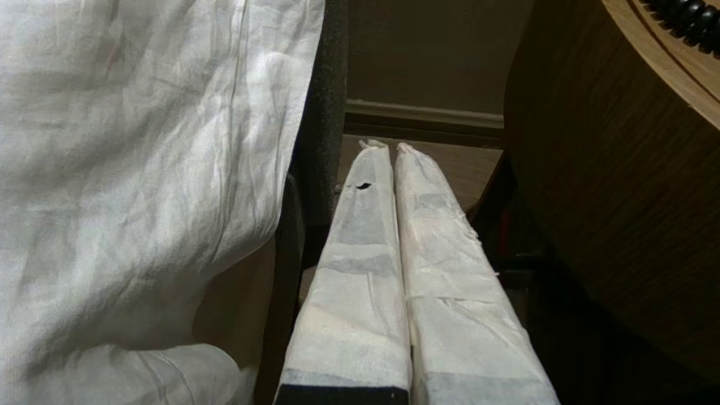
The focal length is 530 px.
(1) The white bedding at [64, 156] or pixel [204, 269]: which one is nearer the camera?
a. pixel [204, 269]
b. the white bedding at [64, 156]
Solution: b
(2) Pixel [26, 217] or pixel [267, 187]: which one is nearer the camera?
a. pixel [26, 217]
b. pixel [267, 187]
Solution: a
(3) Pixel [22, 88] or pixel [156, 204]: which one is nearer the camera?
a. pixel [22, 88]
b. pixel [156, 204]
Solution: a
